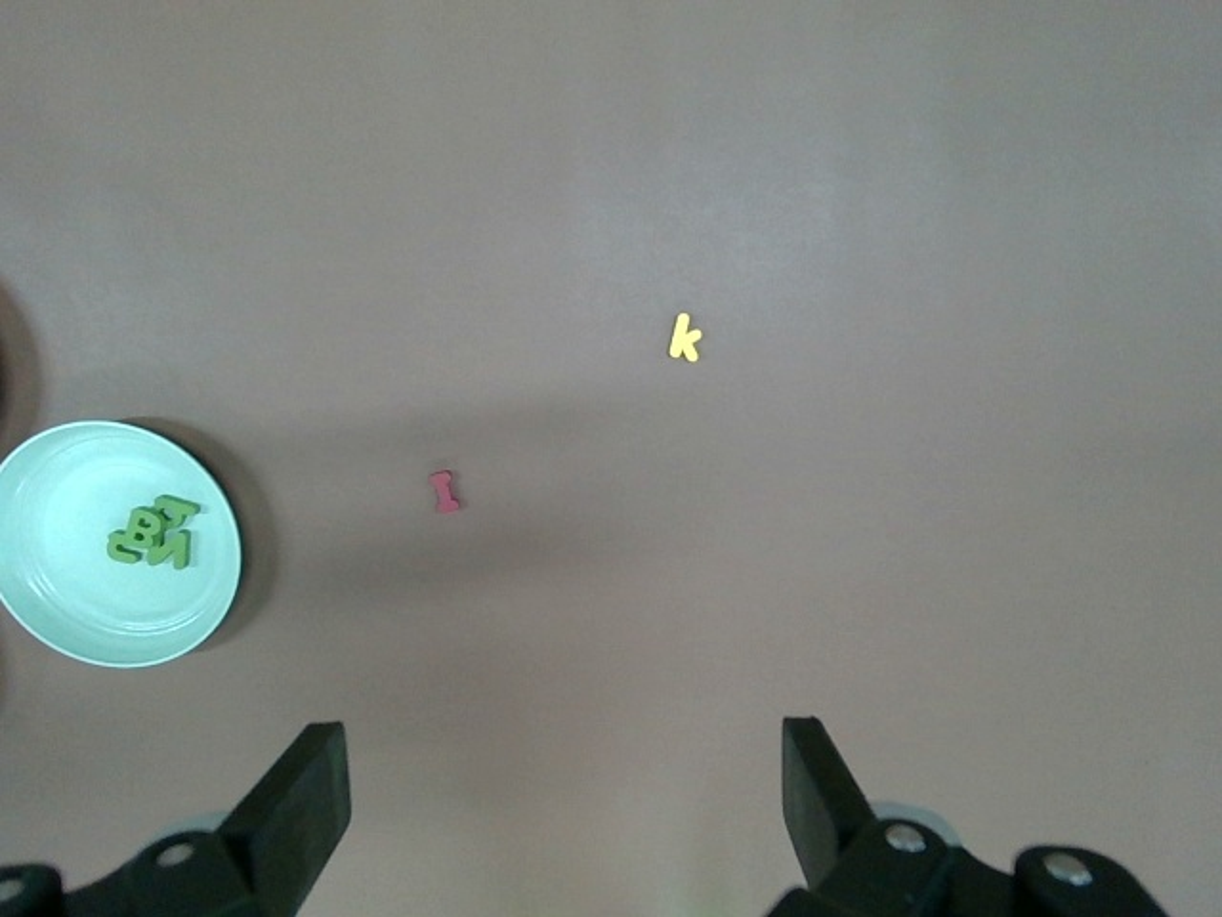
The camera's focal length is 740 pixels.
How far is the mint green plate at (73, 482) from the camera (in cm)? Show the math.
True size: about 19.6 cm
Edges: (120, 423), (120, 665)
Apparent size = 665 - 423 = 242 px
Distance = focal length * true size / apparent size = 740 * 19.6 / 242 = 59.9 cm
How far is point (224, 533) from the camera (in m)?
0.576
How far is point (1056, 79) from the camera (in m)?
0.532
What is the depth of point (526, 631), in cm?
61.0
